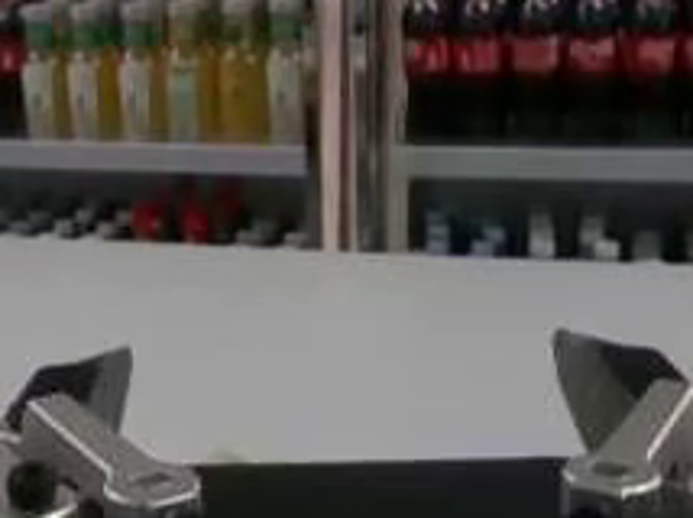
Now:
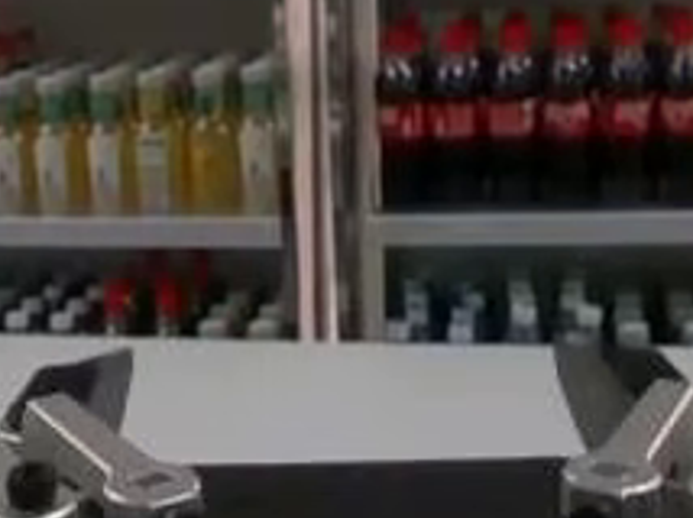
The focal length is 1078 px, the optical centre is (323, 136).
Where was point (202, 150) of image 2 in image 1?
[230, 79]
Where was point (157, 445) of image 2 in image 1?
[169, 335]
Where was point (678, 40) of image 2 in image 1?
out of view
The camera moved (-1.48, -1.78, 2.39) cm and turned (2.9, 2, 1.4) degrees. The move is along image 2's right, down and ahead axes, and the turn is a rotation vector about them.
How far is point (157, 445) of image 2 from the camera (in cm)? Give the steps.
Same point in image 1: (169, 335)
Lens distortion: small
Corrected for the turn = (169, 335) rotated by (-2.9, -2, -1.4) degrees = (134, 398)
Shift in y = 398 - 445 = -47 px
Pixels from centre = 398 - 136 = 262 px
Depth = (focal length * move down - pixels from centre * move ahead) / shift = (1078 * (-1.78) - 262 * 2.39) / (-47) = (-1918.84 - 626.18) / (-47) = -2545.02 / (-47) = 54.1 cm
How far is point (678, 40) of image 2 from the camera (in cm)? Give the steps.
Same point in image 1: out of view, so can't triangulate
Estimated depth ~ 130.9 cm
